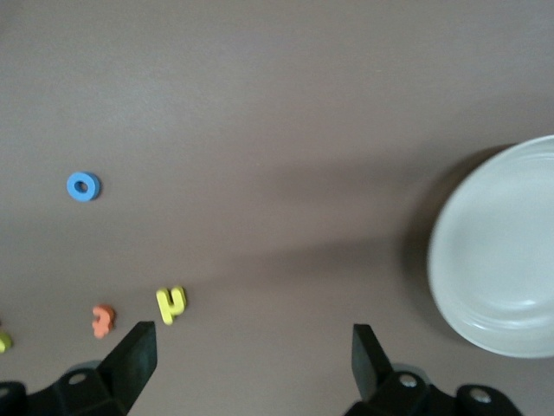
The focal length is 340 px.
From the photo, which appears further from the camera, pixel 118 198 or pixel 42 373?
pixel 42 373

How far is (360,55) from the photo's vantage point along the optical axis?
0.264 m

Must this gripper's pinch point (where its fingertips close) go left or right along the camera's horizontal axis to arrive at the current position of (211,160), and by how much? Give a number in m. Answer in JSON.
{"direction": "left", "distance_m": 0.047}

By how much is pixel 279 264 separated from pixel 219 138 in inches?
4.87

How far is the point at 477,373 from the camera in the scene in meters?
0.331

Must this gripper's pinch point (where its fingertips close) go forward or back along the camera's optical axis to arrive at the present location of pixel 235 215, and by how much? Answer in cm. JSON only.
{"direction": "forward", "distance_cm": 13.2}

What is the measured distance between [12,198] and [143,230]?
0.387 ft

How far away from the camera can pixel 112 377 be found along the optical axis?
11.3 cm

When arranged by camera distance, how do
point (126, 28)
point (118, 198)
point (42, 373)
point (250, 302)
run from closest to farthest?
point (126, 28) < point (118, 198) < point (250, 302) < point (42, 373)

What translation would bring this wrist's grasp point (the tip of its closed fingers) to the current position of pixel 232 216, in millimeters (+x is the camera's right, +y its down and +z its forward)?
(-30, -54, 132)

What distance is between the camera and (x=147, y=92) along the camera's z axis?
272 mm

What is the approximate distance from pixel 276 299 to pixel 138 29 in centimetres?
25.7

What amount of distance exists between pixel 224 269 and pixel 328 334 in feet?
0.389

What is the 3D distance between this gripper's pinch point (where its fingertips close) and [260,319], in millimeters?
163

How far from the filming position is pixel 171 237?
301mm

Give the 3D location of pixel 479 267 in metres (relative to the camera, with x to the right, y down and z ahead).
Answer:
(0.180, 0.052, 0.298)

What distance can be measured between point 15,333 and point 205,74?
31.1 centimetres

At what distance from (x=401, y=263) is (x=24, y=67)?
1.177ft

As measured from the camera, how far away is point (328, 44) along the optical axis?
0.263 m

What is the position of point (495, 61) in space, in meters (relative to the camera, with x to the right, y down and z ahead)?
(0.172, -0.117, 0.264)

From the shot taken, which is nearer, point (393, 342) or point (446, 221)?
point (446, 221)

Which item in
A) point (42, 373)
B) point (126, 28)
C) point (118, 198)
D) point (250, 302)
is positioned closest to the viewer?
point (126, 28)

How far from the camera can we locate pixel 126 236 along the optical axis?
30.2 centimetres

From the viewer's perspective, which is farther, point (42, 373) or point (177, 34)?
point (42, 373)

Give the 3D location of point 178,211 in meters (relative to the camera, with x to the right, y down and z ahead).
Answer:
(-0.089, 0.002, 0.296)

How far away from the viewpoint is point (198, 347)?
0.328m

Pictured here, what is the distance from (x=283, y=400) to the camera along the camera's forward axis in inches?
13.44
